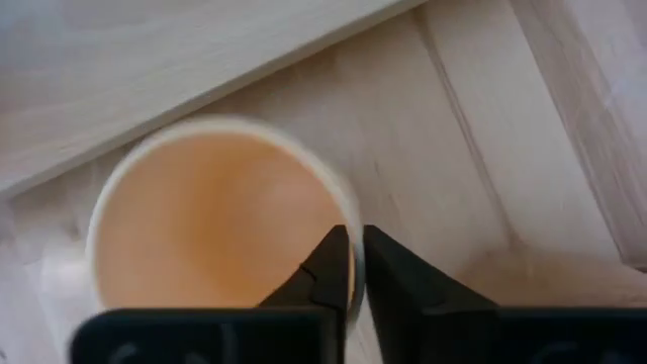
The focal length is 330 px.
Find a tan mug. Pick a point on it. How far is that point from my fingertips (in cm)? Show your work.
Where the fingertips would meet: at (356, 242), depth ≈ 11.0 cm
Tan mug: at (223, 202), depth ≈ 14.5 cm
Ahead = object depth − fingertip depth = 14.5 − 11.0 = 3.5 cm
Right of the fingertips ≈ -5.6 cm
Down from the fingertips ≈ -1.1 cm
Distance = √(ahead² + right² + down²) = √(3.5² + (-5.6)² + (-1.1)²) = 6.7 cm
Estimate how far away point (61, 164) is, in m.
0.154
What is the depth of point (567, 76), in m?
0.162
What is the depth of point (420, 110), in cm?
17.1
